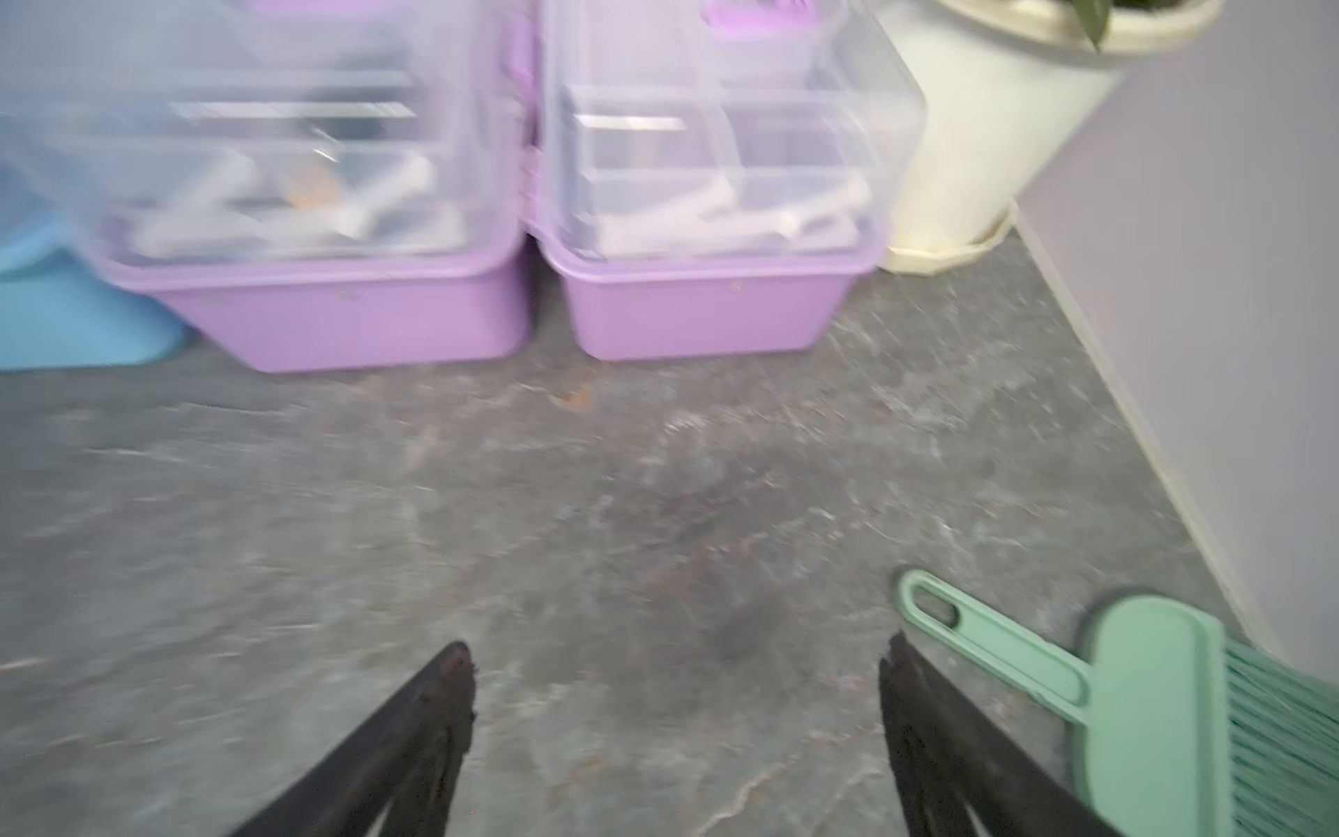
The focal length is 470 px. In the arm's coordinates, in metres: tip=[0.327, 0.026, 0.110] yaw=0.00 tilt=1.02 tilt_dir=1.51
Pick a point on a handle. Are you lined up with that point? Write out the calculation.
Handle: at (987, 637)
Going straight down, the gripper lands at: (647, 698)
Offset right in the picture ≈ 0.151 m
Offset up in the picture ≈ 0.022 m
Picture right, in the arm's axes = (cos(yaw), sin(yaw)) = (cos(0.00), sin(0.00)) = (1.000, 0.000)
Picture up, in the arm's axes = (-sin(yaw), cos(yaw)) = (0.000, 1.000)
Move = offset right × picture right + offset up × picture up = 0.151 × (1.000, 0.000) + 0.022 × (0.000, 1.000) = (0.151, 0.022) m
Target = tip + move = (0.327, 0.026) + (0.151, 0.022) = (0.478, 0.048) m
Length of the move = √(0.151² + 0.022²) = 0.153 m
Lined up (within 0.02 m)? 0.153 ≥ 0.02, so no
